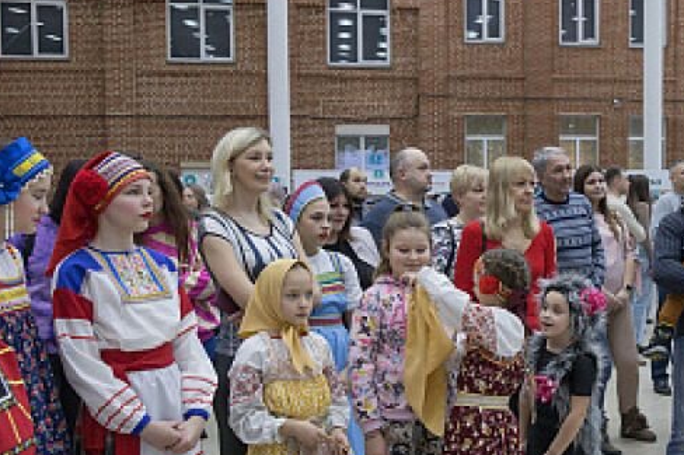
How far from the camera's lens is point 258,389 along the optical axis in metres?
3.74

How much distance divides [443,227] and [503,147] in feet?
54.9

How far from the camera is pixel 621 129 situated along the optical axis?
22.2 m

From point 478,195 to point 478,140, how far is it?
1650 centimetres

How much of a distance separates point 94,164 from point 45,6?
62.1 ft

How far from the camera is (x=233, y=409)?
12.2ft

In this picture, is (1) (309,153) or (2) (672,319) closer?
(2) (672,319)

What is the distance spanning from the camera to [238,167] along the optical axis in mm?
4122

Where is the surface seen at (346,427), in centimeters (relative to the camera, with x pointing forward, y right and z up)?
(395, 2, -69)

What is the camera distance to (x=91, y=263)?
3.27 meters

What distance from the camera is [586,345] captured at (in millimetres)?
4131

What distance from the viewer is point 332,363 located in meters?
3.95

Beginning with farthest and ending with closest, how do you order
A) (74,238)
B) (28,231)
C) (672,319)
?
(672,319) > (28,231) > (74,238)

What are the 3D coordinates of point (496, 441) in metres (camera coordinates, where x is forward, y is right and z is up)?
(3.70, 0.51, -0.71)

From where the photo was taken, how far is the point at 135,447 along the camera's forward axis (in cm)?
323

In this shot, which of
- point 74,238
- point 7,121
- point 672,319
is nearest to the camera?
point 74,238

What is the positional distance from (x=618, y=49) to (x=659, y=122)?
4.81 m

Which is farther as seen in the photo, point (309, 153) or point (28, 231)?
point (309, 153)

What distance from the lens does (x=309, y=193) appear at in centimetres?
484

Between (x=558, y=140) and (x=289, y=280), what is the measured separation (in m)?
19.0

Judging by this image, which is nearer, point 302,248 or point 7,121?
point 302,248

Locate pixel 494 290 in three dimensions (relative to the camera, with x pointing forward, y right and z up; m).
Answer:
(3.88, 0.52, -0.22)

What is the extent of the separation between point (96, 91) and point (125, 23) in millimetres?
1331
